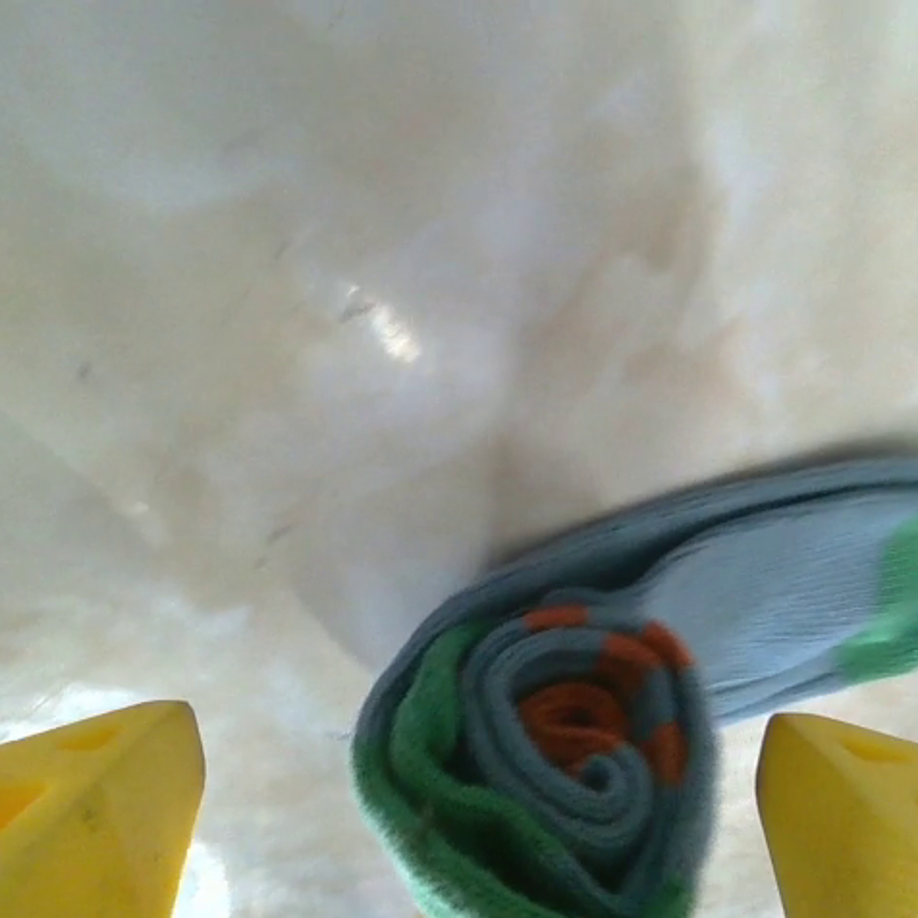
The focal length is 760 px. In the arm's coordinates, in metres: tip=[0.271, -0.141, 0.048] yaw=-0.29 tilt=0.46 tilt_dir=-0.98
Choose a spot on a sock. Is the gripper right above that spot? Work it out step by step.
Sock: at (533, 753)
Spot straight below the gripper: (477, 735)
Gap right in the image: about 0.007 m
Gap up in the image: about -0.002 m
Image right, in the arm's axes = (cos(yaw), sin(yaw)) = (cos(-0.29), sin(-0.29)) = (0.958, -0.286)
Image up, in the arm's axes = (-sin(yaw), cos(yaw)) = (0.286, 0.958)
Move = gap right * image right + gap up * image up = 0.007 * (0.958, -0.286) + (-0.002) * (0.286, 0.958) = (0.006, -0.004) m
New position = tip + move = (0.271, -0.141) + (0.006, -0.004) = (0.277, -0.145) m
Length of the move = sqrt(0.006^2 + (-0.004)^2) = 0.007 m
Lined up (within 0.02 m)? 0.007 < 0.02, so yes
